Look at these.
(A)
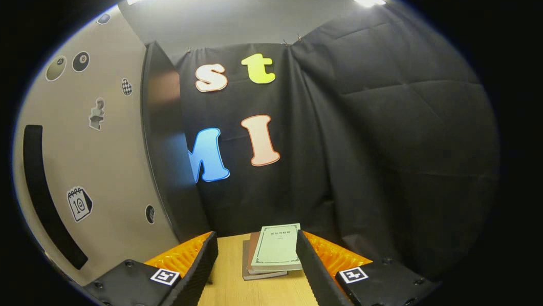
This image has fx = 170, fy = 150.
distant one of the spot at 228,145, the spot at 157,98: the spot at 228,145
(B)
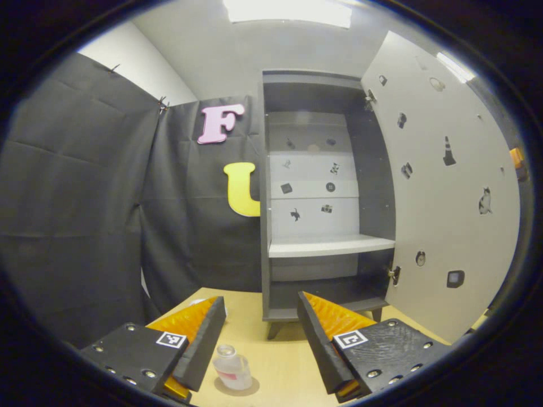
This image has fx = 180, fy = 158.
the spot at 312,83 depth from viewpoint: 18.9 inches
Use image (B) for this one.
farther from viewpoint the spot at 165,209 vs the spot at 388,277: the spot at 165,209
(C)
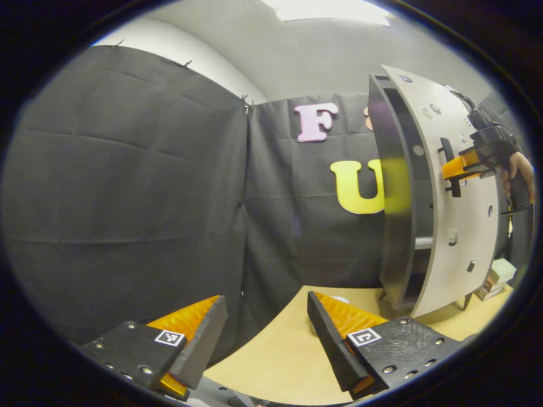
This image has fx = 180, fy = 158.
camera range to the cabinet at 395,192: 20.4 inches
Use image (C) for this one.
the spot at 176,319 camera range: 3.4 inches
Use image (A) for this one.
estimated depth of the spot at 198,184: 29.1 inches
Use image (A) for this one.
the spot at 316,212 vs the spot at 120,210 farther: the spot at 316,212
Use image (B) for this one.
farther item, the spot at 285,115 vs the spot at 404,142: the spot at 285,115
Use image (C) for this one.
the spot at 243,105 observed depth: 48.4 inches
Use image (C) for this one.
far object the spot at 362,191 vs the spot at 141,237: the spot at 362,191
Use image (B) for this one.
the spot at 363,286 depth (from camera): 20.7 inches
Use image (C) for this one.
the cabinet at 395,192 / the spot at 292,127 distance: 32.5 inches
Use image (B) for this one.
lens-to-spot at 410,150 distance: 12.7 inches
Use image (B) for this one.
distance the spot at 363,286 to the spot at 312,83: 32.6 inches
